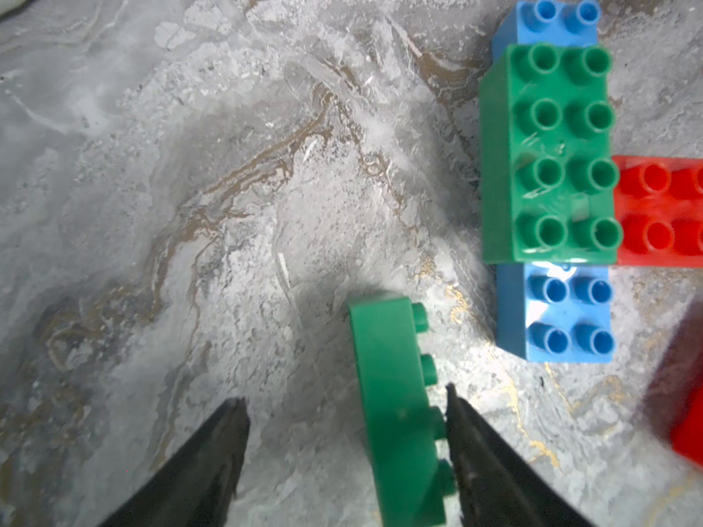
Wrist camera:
Depth order question: does the part-built red-green-blue brick pinwheel located at (x=544, y=150) come after the point at (x=15, y=48) going away from the camera? Write 1 for yes and 0 for no. 0
Along the viewing direction, how far away is the tabletop located at (x=159, y=229)? I need it in inches. Round it. Digits only. 5
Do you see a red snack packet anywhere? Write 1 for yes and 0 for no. 0
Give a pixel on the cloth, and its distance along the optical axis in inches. not in the image
